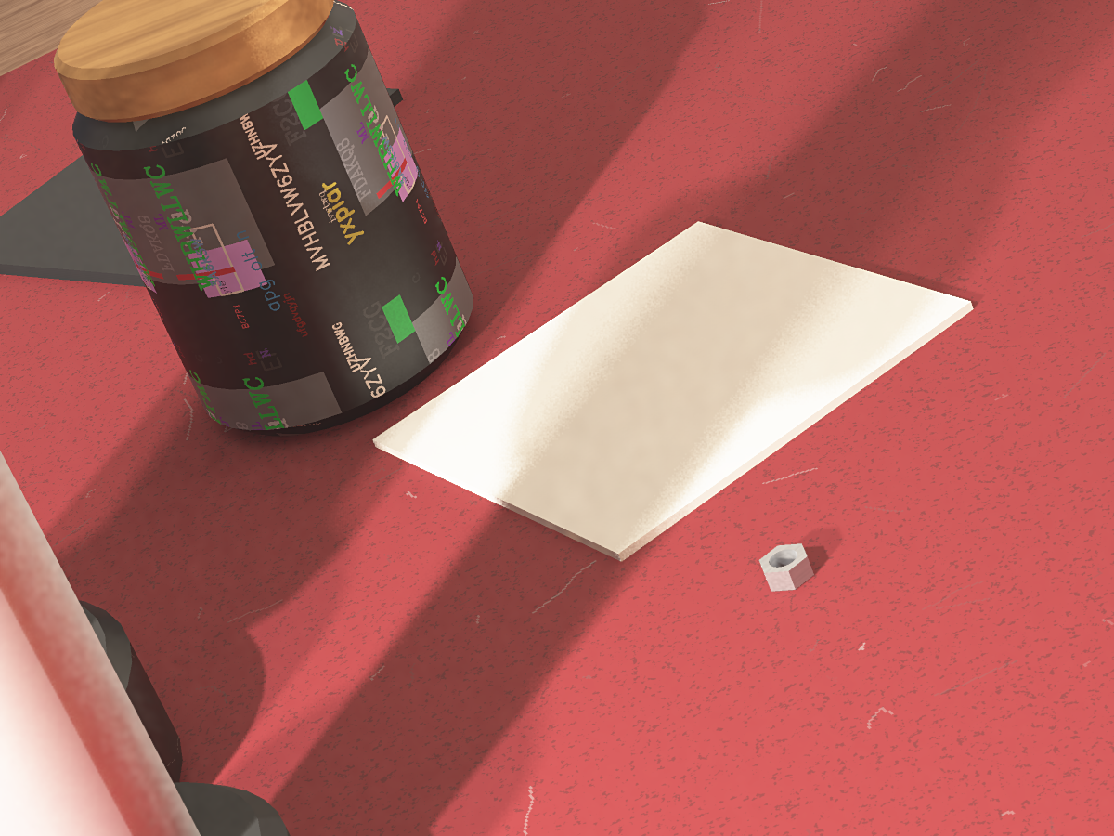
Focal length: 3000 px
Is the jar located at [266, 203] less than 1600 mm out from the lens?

yes

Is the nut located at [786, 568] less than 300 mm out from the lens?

no

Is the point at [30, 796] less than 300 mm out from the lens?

no

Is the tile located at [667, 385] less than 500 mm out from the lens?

no

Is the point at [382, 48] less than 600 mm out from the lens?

no

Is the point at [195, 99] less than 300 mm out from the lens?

no

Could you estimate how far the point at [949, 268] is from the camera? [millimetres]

about 721 mm

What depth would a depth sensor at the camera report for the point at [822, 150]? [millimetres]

about 802 mm

